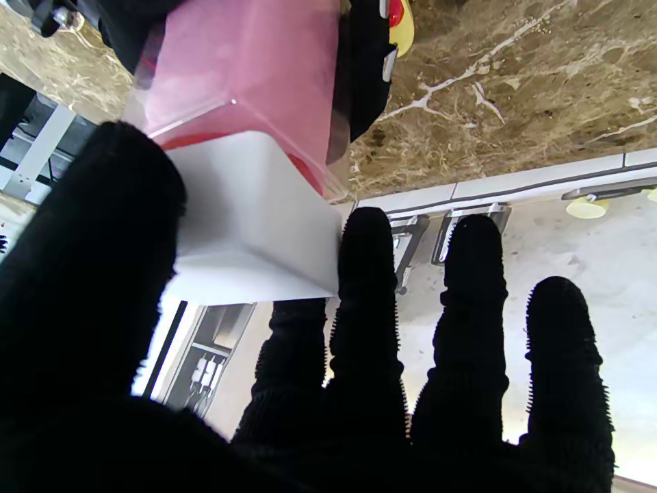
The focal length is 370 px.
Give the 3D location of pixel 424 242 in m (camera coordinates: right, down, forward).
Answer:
(0.154, -0.007, 0.588)

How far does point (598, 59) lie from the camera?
33.1 cm

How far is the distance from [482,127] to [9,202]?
2532 mm

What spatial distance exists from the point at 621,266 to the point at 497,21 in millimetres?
269

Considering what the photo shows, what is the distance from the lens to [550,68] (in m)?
0.354

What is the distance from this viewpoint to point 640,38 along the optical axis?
0.996ft

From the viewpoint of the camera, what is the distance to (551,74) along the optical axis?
14.16 inches

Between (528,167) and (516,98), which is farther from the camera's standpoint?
(528,167)

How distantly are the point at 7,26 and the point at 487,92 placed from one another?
0.653m

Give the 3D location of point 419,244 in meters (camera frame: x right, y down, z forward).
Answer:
(0.147, -0.004, 0.596)

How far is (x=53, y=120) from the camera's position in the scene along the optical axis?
7.007ft

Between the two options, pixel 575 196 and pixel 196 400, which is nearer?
pixel 575 196

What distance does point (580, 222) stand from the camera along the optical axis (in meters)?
0.424

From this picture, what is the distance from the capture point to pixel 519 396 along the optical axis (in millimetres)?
366

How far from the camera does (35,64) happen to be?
0.610 m

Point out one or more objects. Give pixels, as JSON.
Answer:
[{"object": "white lid", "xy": [250, 226]}]

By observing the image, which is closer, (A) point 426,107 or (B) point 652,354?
(B) point 652,354

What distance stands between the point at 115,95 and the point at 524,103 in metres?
0.612
